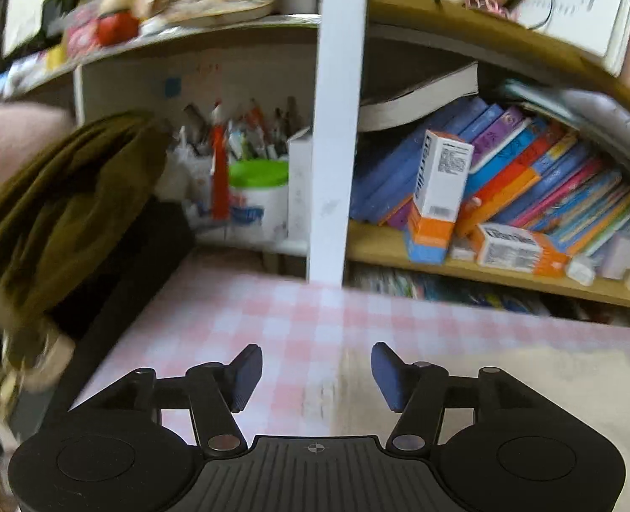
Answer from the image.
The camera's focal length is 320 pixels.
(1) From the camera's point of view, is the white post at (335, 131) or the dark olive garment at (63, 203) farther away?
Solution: the white post
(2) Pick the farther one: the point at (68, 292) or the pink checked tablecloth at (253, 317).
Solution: the pink checked tablecloth at (253, 317)
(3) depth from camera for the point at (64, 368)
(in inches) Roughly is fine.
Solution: approx. 7 inches
